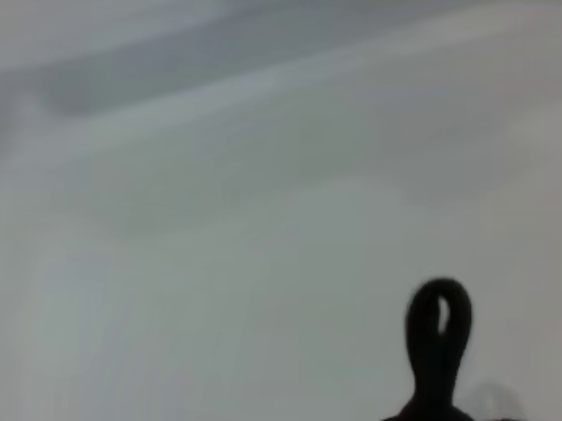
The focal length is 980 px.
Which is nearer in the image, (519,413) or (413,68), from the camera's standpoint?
(519,413)

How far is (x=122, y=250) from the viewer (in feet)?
1.090

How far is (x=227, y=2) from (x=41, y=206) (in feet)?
0.532

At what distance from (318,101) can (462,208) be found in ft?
0.298

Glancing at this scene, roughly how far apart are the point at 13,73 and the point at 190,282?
190mm

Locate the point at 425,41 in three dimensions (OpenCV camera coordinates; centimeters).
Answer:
(5.8, -6.9, 41.2)

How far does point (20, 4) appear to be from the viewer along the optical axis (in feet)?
1.694

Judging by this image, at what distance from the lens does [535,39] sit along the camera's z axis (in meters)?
0.399

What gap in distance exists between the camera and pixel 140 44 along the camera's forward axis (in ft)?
1.492

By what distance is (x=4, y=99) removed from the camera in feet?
1.424

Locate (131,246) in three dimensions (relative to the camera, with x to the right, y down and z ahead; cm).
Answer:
(-5.1, 1.2, 33.3)

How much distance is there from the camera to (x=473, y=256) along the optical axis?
0.993 ft

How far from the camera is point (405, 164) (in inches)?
13.65

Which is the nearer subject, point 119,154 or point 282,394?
point 282,394

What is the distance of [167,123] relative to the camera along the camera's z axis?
0.395 meters

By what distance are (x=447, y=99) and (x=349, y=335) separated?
0.127 meters

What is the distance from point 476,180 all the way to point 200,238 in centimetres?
9.4

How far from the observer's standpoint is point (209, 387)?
10.81 inches

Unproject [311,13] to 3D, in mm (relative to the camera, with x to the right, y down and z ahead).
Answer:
(13, -88, 450)
